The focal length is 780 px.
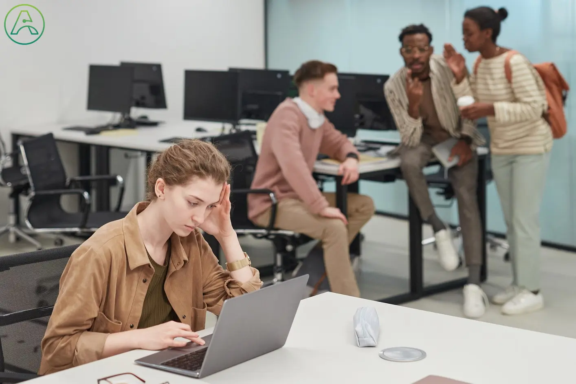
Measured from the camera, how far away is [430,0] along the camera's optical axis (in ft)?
20.7

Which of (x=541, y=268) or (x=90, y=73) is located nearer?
(x=541, y=268)

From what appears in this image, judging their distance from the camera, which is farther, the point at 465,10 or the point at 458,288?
the point at 465,10

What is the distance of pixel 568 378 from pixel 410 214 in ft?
9.48

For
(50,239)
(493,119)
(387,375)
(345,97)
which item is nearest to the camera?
(387,375)

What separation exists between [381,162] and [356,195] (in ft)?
0.81

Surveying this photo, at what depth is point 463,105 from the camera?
163 inches

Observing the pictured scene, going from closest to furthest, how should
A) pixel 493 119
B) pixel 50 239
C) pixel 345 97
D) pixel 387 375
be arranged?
pixel 387 375
pixel 493 119
pixel 345 97
pixel 50 239

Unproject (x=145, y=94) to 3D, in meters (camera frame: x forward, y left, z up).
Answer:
(6.50, 1.19, 0.81)

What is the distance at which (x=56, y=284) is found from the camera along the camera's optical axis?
208cm

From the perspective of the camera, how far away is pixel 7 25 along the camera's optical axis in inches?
145

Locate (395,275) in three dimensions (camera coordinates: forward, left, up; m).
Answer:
(5.05, -0.70, -0.54)

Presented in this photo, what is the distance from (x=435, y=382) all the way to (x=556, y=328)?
2597 millimetres

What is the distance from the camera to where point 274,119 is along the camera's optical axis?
4031 millimetres

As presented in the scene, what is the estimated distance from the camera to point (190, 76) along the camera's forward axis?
5.87 metres

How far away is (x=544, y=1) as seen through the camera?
547 centimetres

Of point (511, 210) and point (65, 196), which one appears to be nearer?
point (511, 210)

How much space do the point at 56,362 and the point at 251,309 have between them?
1.65 feet

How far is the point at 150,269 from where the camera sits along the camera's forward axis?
6.39ft

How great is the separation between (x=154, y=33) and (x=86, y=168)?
1.59 meters

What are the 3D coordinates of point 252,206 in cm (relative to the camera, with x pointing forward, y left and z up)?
(411, 19, -8)

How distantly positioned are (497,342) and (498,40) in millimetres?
4355

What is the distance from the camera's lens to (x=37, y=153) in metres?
4.50
